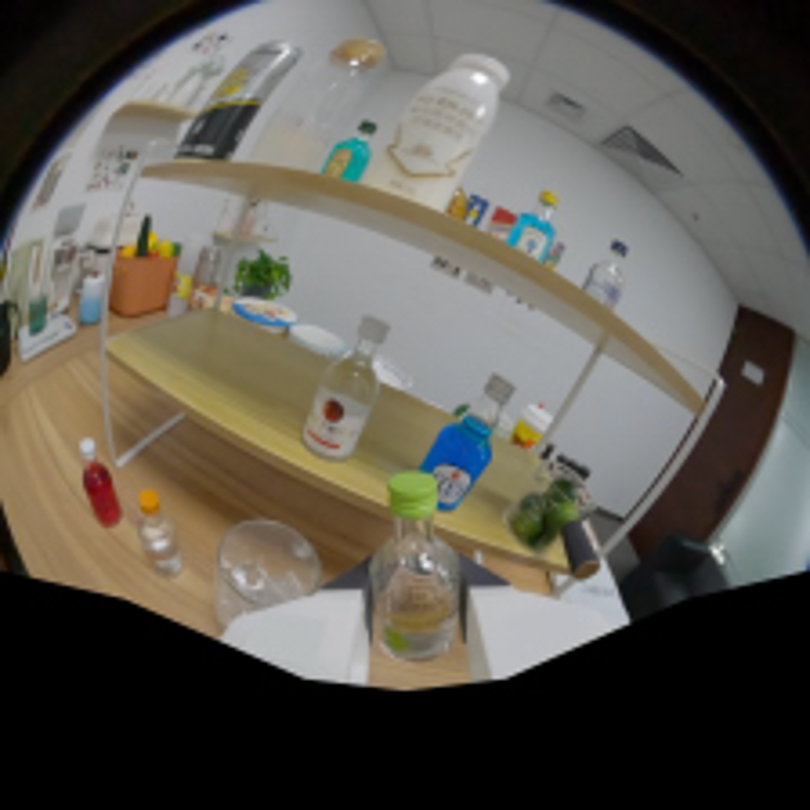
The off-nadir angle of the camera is 67 deg.
